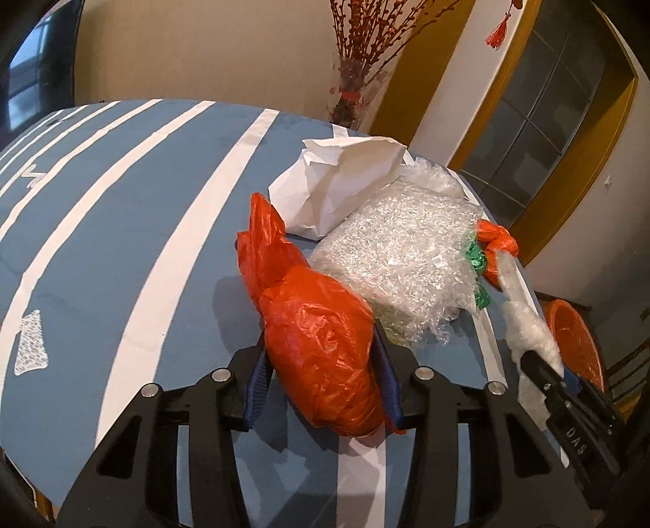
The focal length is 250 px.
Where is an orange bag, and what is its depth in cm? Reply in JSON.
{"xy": [317, 325], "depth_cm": 8.9}
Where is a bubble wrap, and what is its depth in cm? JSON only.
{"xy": [400, 248], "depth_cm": 15.1}
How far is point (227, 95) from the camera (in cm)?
69.5
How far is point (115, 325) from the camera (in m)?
0.108
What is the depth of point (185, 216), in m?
0.178
